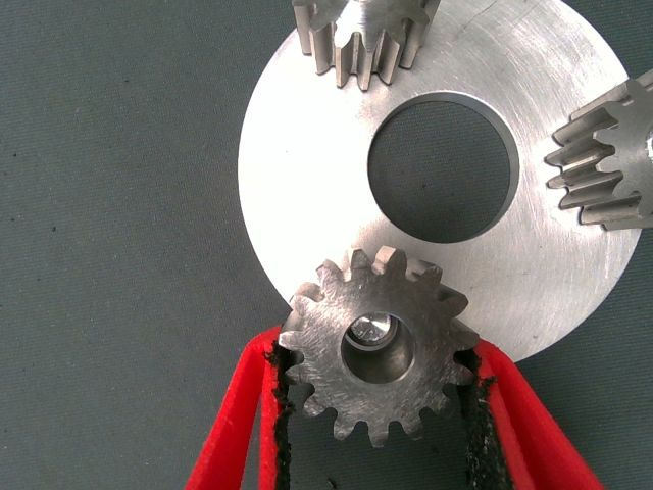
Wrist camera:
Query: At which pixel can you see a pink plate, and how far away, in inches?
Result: I can't see the pink plate here.
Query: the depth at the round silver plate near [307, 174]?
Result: That's 5.1 inches.
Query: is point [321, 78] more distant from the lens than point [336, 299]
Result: yes
